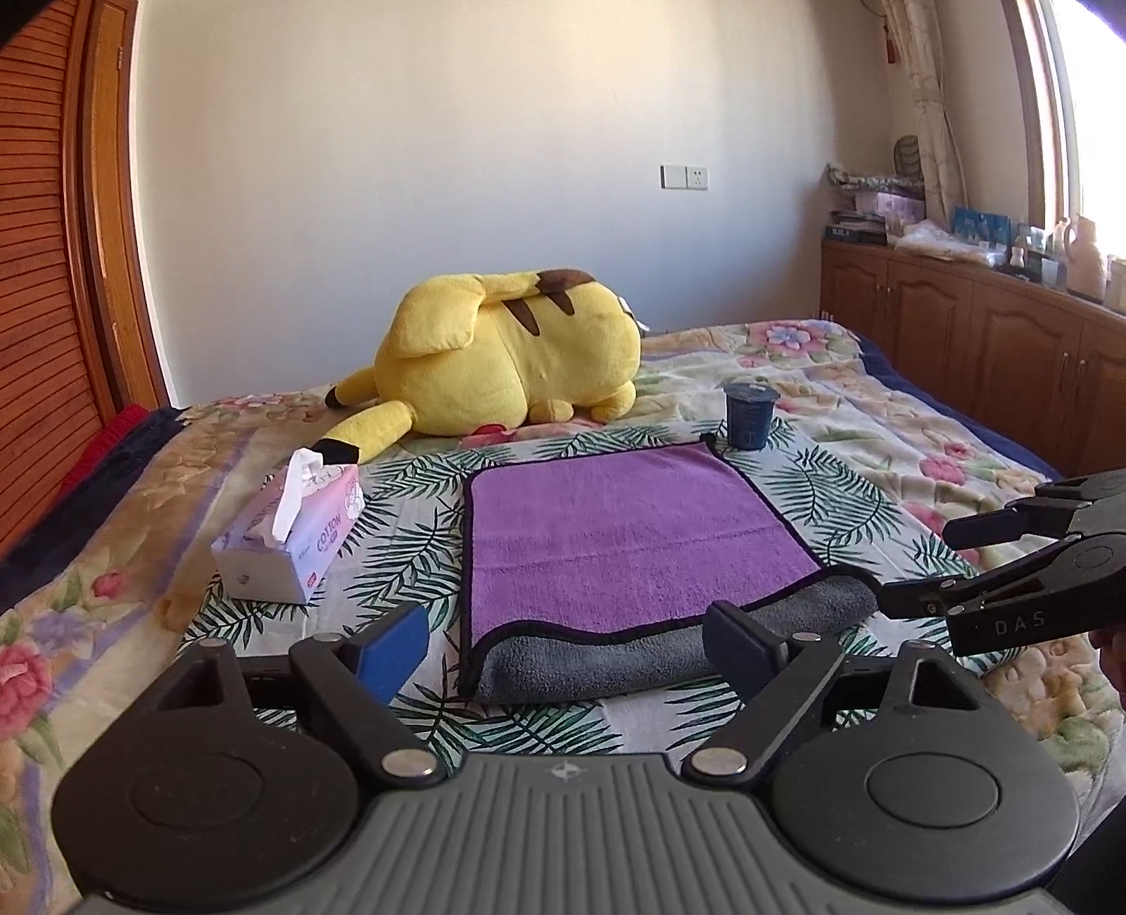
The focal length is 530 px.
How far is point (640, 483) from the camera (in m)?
0.528
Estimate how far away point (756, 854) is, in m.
0.043
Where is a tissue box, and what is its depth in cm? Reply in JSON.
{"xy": [293, 543], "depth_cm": 36.8}
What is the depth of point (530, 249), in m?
1.590
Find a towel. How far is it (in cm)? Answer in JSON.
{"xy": [627, 543], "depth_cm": 43.8}
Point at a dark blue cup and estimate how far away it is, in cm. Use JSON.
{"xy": [750, 416], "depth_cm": 57.6}
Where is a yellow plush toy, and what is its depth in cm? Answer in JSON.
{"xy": [507, 360], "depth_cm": 70.1}
